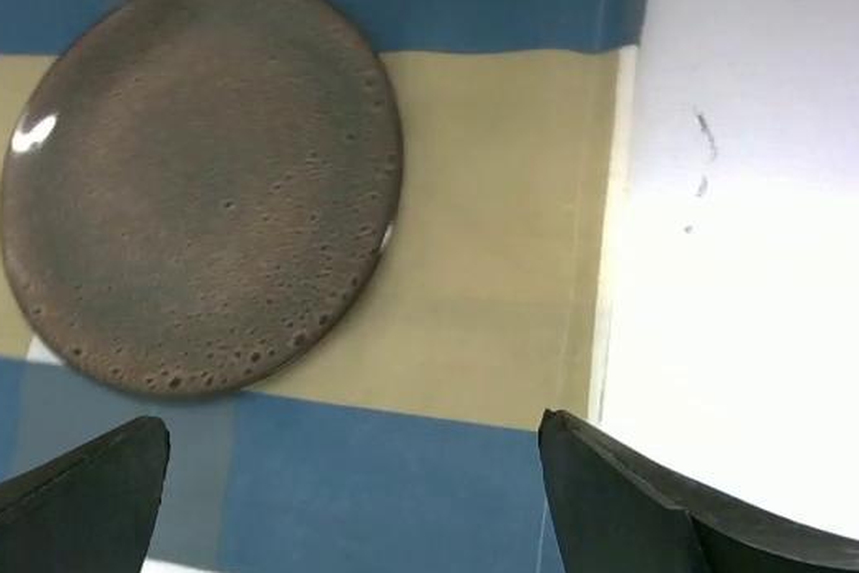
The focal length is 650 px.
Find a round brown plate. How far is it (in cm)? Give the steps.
Location: (201, 173)
Endpoints: (46, 342), (356, 31)
Span in the image = sqrt((356 - 46)^2 + (342 - 31)^2) = 439 px
True span ≈ 23.9 cm
Distance from the camera = focal length * true span / span in the image = 650 * 23.9 / 439 = 35.4 cm
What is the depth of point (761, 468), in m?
0.287
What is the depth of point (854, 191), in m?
0.293
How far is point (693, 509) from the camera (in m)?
0.087
